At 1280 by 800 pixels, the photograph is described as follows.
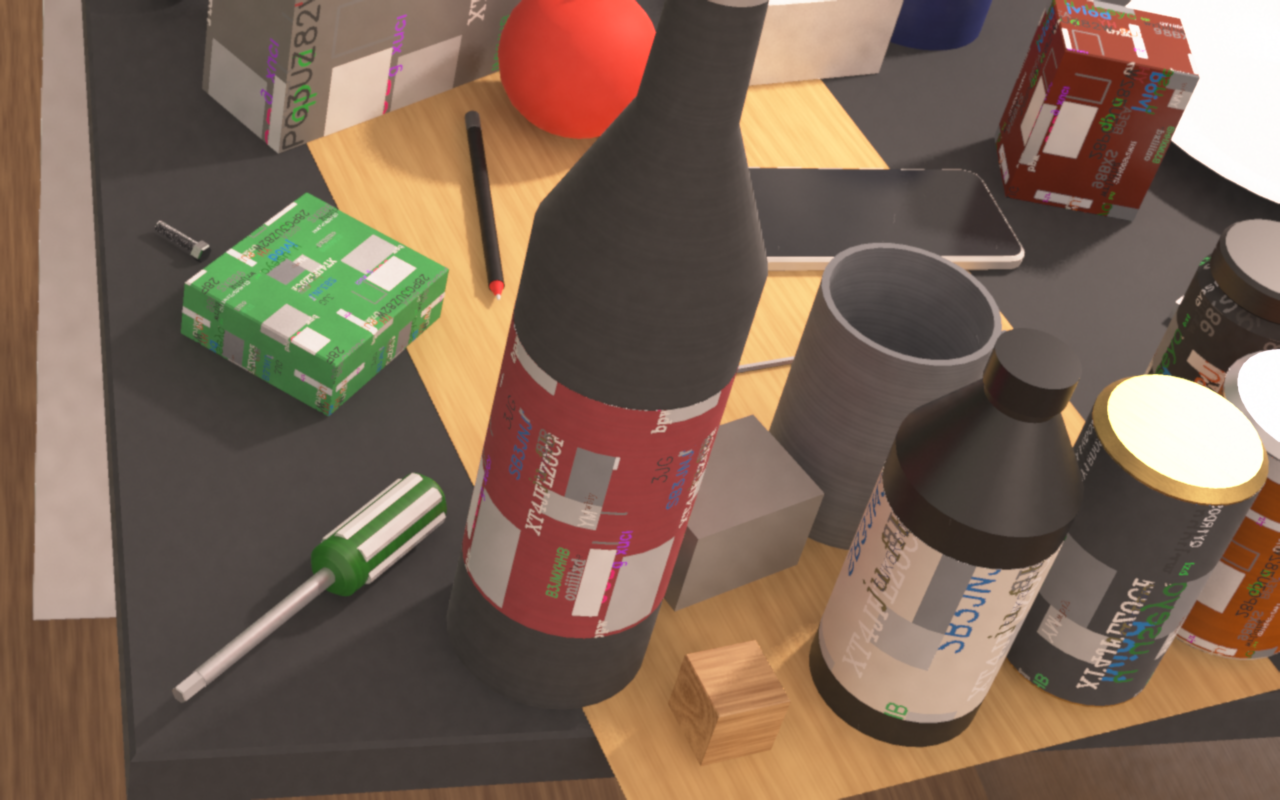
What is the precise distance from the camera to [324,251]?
0.854 meters

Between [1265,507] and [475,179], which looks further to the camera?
[475,179]

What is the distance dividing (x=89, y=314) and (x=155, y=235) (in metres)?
0.734

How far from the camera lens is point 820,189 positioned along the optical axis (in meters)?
1.000

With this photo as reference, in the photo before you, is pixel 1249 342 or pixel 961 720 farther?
pixel 1249 342

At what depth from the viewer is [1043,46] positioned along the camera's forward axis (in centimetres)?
102.2

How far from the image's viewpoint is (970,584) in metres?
0.700

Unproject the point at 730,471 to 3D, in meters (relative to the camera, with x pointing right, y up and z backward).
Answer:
(0.035, -0.028, -0.789)

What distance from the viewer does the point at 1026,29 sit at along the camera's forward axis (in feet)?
3.859

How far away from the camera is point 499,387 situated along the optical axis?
2.219 feet

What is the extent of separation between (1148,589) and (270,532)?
1.072 ft

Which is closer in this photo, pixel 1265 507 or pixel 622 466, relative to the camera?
pixel 622 466

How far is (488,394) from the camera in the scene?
854mm

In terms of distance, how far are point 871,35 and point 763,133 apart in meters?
0.094

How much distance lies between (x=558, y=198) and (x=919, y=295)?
0.242 meters

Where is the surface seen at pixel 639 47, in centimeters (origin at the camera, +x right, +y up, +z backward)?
(0.0, 16.6, -96.3)

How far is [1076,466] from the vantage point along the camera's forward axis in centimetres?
70.3

